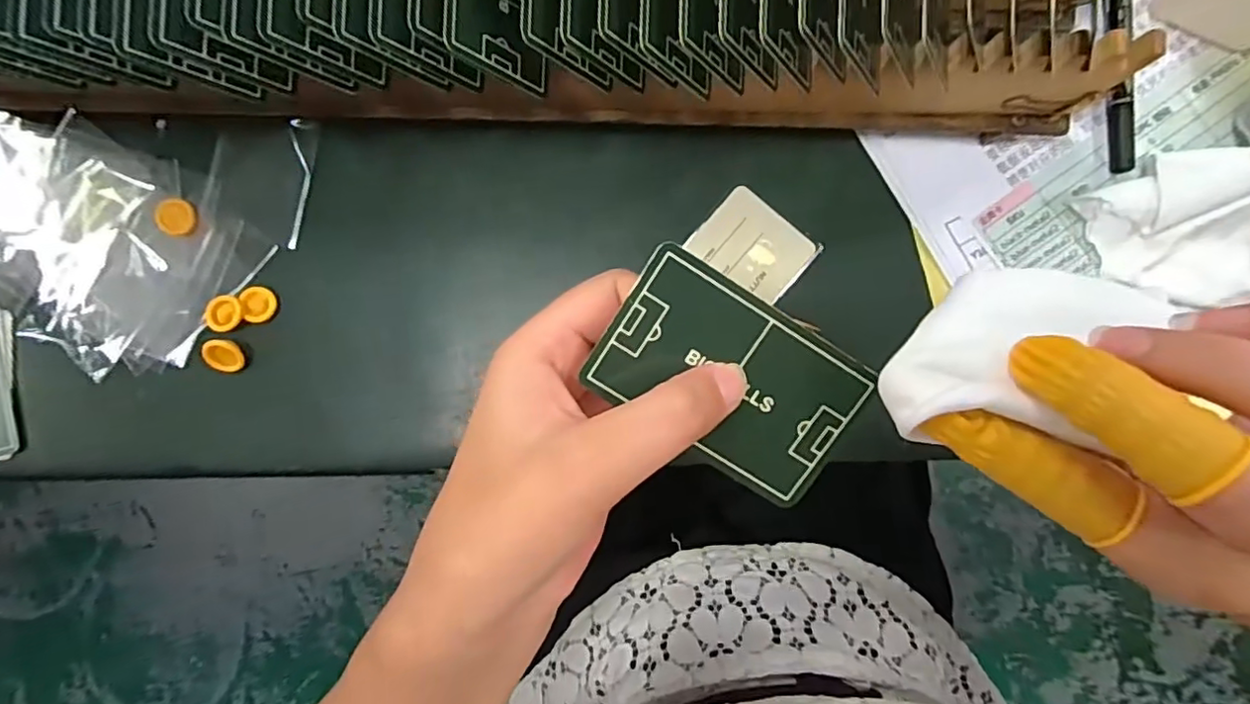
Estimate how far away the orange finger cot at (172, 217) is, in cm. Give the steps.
Edge pixels: (153, 217), (198, 217)
Real size ≈ 2.5 cm
Size in pixels = 198 - 153 = 45 px
Focal length ≈ 600 px
Depth = focal length · real size / size in pixels = 600 · 2.5 / 45 = 33.3 cm
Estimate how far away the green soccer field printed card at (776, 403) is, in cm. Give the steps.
Edge pixels: (620, 308), (833, 446)
Real size ≈ 8.2 cm
Size in pixels = √((833 - 620)² + (446 - 308)²) = 254 px
Depth = focal length · real size / size in pixels = 600 · 8.2 / 254 = 19.4 cm
